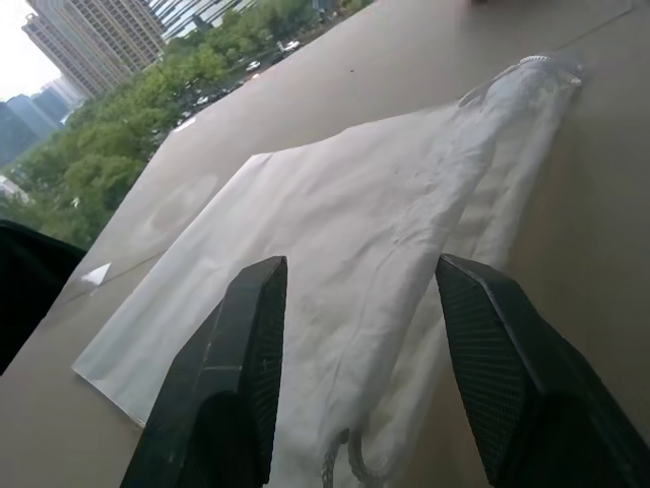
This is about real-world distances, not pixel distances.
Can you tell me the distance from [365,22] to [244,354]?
1.705 ft

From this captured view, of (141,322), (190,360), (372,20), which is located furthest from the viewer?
(372,20)

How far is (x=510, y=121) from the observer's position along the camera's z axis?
15.4 centimetres

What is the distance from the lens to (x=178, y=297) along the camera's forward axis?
250 millimetres

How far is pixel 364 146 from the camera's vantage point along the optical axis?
24.8cm

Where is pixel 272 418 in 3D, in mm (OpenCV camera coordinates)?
(-9, 31, 71)

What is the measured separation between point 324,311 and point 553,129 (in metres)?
0.114

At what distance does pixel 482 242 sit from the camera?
12.3 centimetres

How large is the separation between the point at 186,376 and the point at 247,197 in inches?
9.67

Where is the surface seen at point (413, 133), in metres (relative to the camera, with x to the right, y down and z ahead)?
(0.049, -0.062, 0.225)

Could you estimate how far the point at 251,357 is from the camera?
6.3cm

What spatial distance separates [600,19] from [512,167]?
0.144 meters

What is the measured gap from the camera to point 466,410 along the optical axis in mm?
76

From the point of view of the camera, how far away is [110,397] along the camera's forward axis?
0.708 feet

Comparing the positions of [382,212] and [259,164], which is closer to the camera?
[382,212]

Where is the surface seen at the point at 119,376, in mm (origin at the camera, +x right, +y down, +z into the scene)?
(-116, 75, 225)

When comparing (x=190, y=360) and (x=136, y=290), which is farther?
(x=136, y=290)

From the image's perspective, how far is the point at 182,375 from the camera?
62 mm

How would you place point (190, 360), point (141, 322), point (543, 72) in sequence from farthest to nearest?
point (141, 322)
point (543, 72)
point (190, 360)

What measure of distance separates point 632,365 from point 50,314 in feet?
1.532

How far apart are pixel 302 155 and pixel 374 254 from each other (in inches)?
5.76

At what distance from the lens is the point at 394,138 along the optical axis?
23.3cm

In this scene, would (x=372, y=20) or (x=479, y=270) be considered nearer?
(x=479, y=270)
